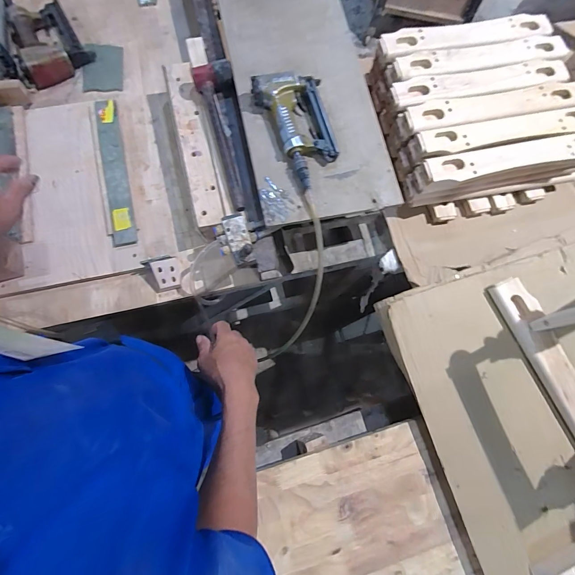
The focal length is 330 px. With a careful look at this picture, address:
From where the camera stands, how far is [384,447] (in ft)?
2.255

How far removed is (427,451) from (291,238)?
0.544 meters

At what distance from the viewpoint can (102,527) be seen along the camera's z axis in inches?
8.00

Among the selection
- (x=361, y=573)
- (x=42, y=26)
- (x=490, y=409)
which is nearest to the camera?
(x=361, y=573)

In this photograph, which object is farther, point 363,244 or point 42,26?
point 42,26

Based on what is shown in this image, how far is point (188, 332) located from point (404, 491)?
2.853 ft

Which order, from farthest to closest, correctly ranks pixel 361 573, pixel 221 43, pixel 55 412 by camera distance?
pixel 221 43 → pixel 361 573 → pixel 55 412

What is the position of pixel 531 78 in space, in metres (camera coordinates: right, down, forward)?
(0.637, -0.546, 0.851)

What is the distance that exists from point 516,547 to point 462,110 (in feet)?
3.147

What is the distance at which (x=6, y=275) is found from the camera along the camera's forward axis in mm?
660

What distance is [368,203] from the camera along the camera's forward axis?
0.642m

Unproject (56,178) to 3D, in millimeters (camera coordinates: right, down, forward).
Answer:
(-533, -251, 750)

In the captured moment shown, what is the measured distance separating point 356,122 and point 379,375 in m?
1.068

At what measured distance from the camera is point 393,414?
31.22 inches

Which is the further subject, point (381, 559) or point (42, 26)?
point (42, 26)

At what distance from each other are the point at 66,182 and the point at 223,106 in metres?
0.401

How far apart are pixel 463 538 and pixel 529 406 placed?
0.300m

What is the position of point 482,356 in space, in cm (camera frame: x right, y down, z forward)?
(42.9, 15.1, 71.6)

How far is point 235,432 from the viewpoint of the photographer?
43.3cm

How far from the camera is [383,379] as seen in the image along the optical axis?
1.410 m

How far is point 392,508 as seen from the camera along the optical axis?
66.3cm

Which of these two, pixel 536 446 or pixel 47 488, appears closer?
pixel 47 488

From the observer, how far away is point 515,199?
3.035 ft
